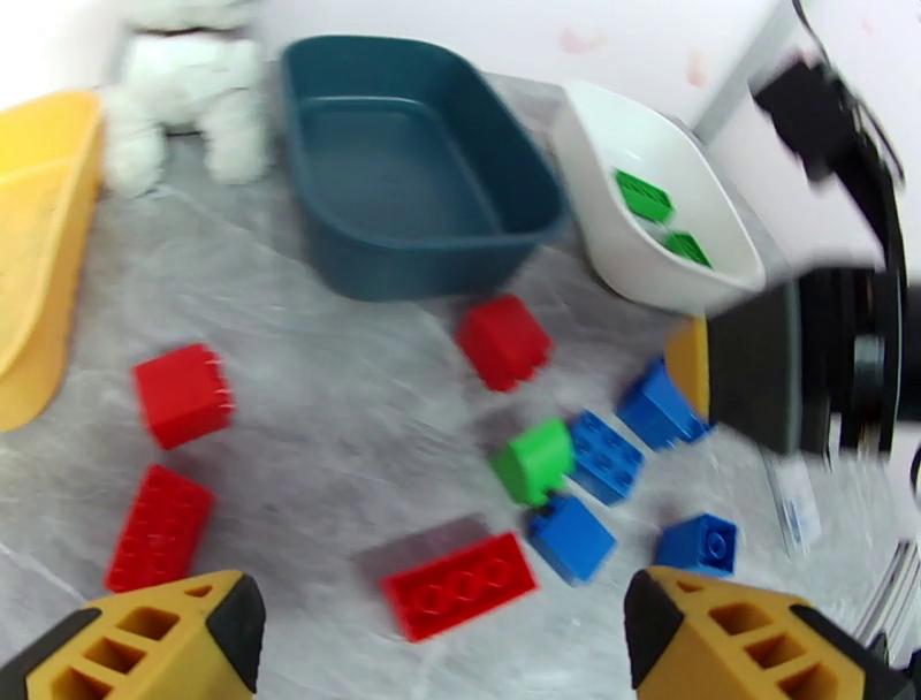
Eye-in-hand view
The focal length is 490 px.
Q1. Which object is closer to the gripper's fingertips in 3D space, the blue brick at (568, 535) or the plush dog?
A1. the blue brick

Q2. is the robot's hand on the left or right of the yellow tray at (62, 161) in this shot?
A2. right

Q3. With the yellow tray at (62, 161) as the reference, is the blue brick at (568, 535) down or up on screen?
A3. down

